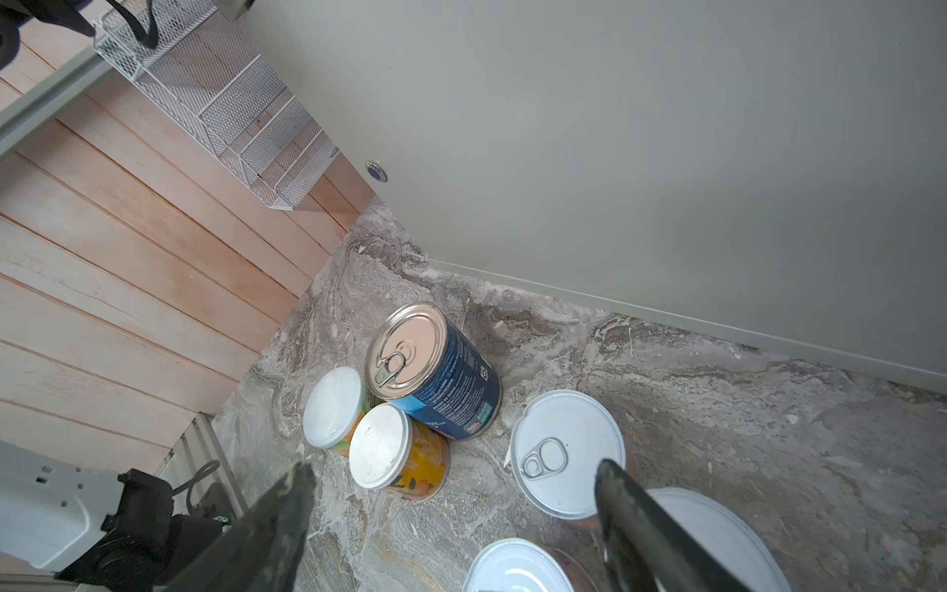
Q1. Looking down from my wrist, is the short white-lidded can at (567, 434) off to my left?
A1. no

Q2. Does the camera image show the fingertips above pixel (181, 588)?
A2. yes

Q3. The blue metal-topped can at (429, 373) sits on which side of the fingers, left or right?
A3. left

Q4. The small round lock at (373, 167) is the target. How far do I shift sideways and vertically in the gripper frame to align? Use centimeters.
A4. 7.8 cm left, then 3.7 cm up

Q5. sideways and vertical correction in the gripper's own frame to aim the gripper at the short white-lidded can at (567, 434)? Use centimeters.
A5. 8.1 cm right, then 9.6 cm down

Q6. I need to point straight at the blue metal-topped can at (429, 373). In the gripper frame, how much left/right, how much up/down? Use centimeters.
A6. 1.4 cm left, then 8.1 cm down

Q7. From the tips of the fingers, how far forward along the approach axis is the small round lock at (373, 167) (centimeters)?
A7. about 30.9 cm

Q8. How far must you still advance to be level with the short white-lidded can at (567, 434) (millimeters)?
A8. about 96 mm

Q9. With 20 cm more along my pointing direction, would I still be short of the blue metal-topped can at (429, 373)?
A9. no

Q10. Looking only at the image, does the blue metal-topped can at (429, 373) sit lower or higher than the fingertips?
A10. higher

